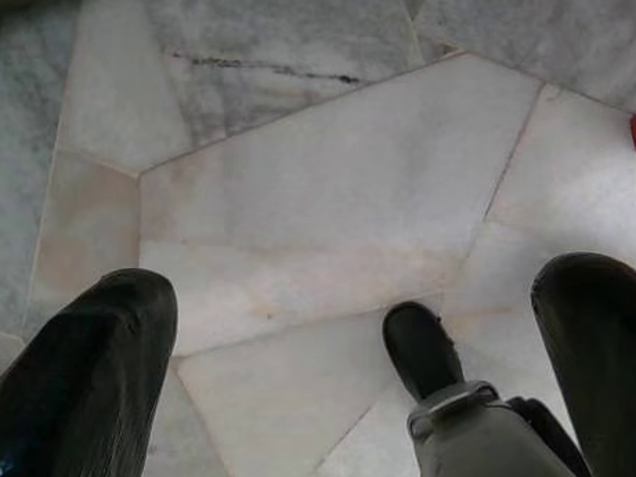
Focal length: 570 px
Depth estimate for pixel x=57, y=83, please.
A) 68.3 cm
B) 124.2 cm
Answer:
A)
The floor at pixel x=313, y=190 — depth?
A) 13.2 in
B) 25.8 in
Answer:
B)
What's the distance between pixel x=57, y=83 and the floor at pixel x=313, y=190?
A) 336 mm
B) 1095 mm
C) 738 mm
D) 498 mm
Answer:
A)
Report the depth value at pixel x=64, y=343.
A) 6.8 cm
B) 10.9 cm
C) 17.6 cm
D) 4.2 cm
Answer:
A)
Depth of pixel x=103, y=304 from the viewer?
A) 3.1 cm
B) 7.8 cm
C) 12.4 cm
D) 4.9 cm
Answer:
B)
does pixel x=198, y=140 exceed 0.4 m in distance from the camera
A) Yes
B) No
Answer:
A)
